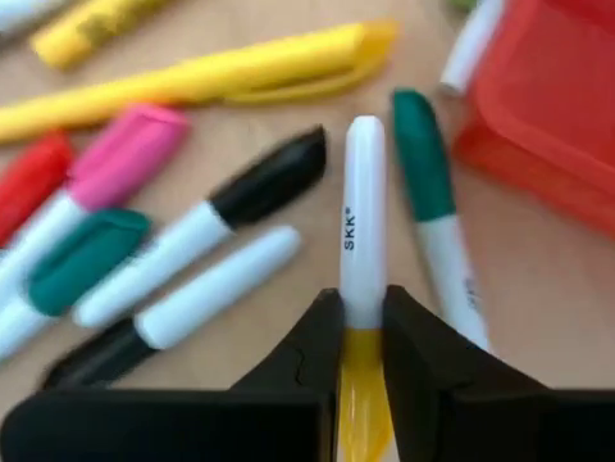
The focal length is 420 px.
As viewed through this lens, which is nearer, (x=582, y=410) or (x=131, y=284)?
(x=582, y=410)

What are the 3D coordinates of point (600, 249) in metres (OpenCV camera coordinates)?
(0.090, 0.006, 0.125)

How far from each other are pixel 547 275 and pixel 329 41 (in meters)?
0.10

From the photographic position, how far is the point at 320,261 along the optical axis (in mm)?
127

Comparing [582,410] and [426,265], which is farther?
[426,265]

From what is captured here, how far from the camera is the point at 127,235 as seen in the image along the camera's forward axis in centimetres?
11.9

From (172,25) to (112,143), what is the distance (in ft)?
0.14

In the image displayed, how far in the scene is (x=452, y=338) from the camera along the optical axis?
7.4 centimetres

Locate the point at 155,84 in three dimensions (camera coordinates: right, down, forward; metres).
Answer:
(-0.044, -0.042, 0.121)

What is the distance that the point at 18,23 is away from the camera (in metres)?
0.13

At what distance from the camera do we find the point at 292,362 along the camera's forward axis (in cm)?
6.6

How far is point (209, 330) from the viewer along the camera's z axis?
5.03 inches

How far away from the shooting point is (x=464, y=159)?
125mm

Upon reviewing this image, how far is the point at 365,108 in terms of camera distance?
4.95 inches
